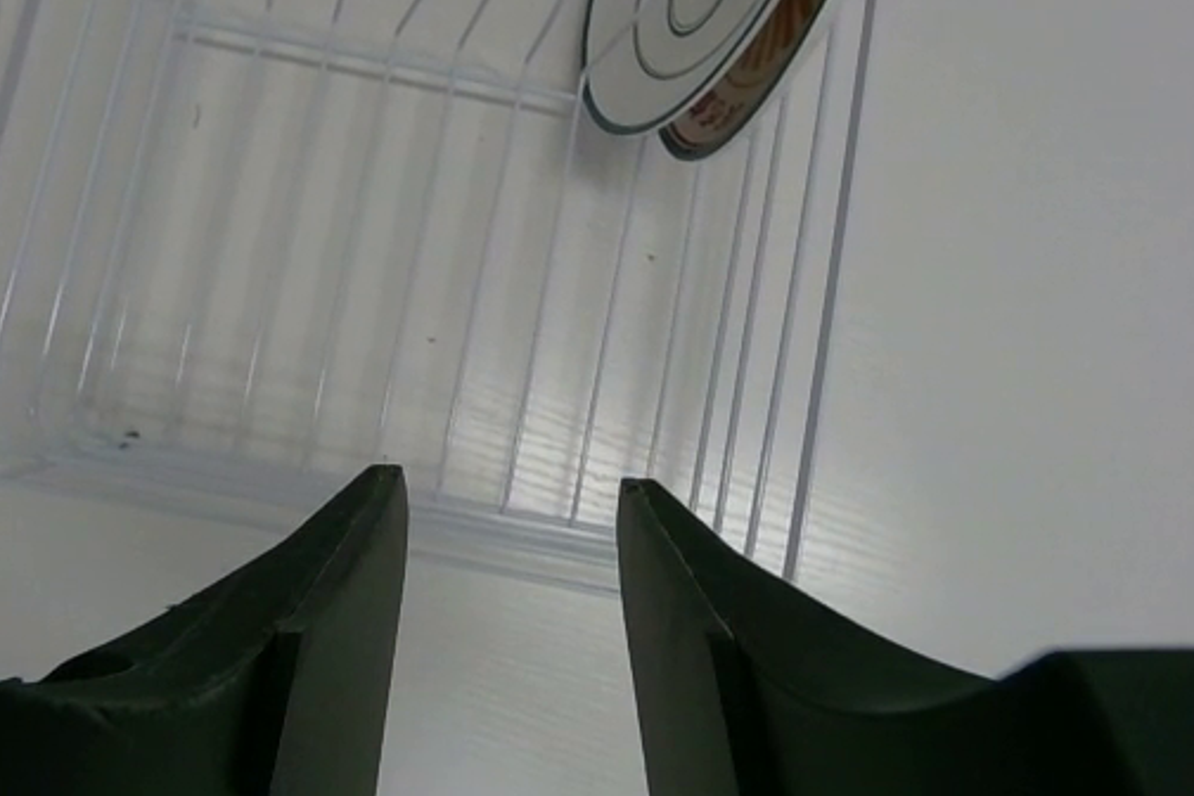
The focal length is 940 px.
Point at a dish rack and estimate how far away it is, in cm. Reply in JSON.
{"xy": [306, 226], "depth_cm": 43.6}
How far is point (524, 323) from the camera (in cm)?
43.8
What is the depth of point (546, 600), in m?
0.423
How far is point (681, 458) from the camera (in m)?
0.436
